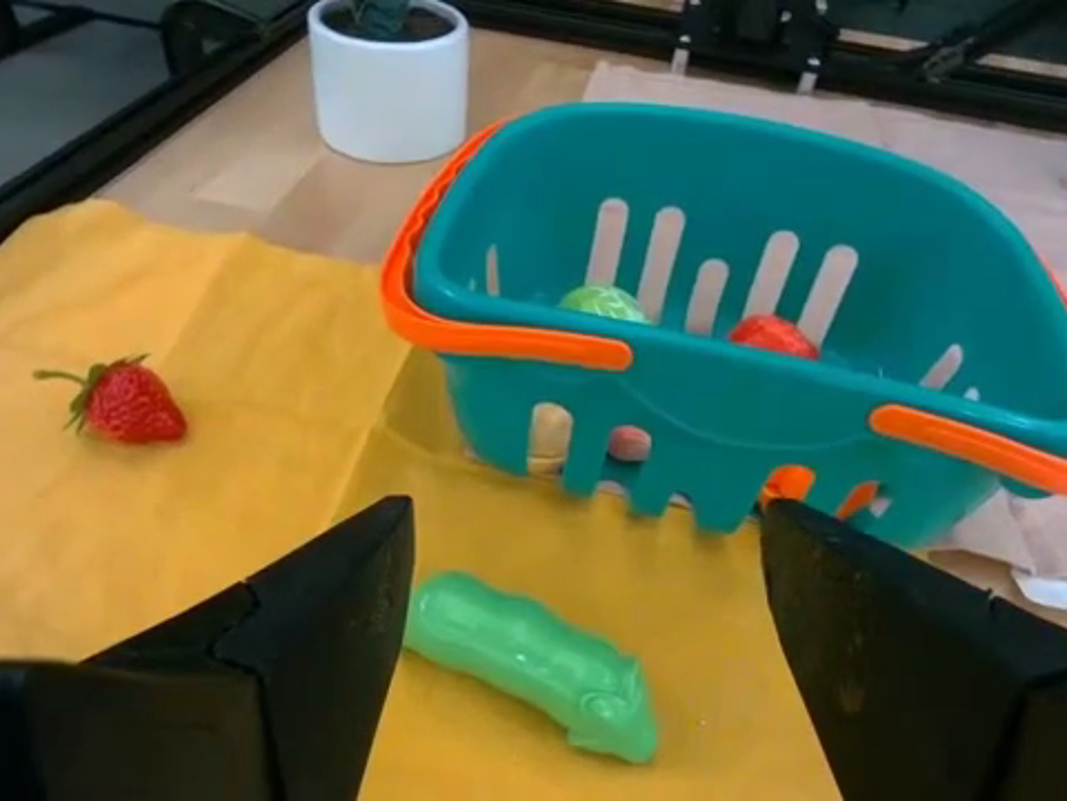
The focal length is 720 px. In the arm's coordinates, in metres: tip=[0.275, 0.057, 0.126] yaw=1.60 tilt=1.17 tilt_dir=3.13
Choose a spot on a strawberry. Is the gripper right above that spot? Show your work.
Strawberry: at (125, 408)
Going straight down, the gripper lands: below the picture
Offset right in the picture: about -0.149 m
Offset up in the picture: about 0.129 m
Picture right, in the arm's axes = (cos(yaw), sin(yaw)) = (cos(1.60), sin(1.60)) = (-0.029, 1.000)
Picture up, in the arm's axes = (-sin(yaw), cos(yaw)) = (-1.000, -0.029)
Move = offset right * picture right + offset up * picture up = -0.149 * (-0.029, 1.000) + 0.129 * (-1.000, -0.029) = (-0.125, -0.153) m
Goal = tip + move = (0.275, 0.057) + (-0.125, -0.153) = (0.150, -0.096) m
Length of the move = sqrt((-0.125)^2 + (-0.153)^2) = 0.198 m
Lined up (within 0.02 m)? 0.198 >= 0.02, so no
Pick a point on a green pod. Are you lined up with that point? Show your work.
Green pod: at (487, 633)
Going straight down, the gripper lands: below the picture
Offset right in the picture: about -0.009 m
Offset up in the picture: about 0.043 m
Picture right, in the arm's axes = (cos(yaw), sin(yaw)) = (cos(1.60), sin(1.60)) = (-0.029, 1.000)
Picture up, in the arm's axes = (-sin(yaw), cos(yaw)) = (-1.000, -0.029)
Move = offset right * picture right + offset up * picture up = -0.009 * (-0.029, 1.000) + 0.043 * (-1.000, -0.029) = (-0.043, -0.010) m
Goal = tip + move = (0.275, 0.057) + (-0.043, -0.010) = (0.232, 0.047) m
Length of the move = sqrt((-0.043)^2 + (-0.010)^2) = 0.044 m
Lined up (within 0.02 m)? 0.044 >= 0.02, so no
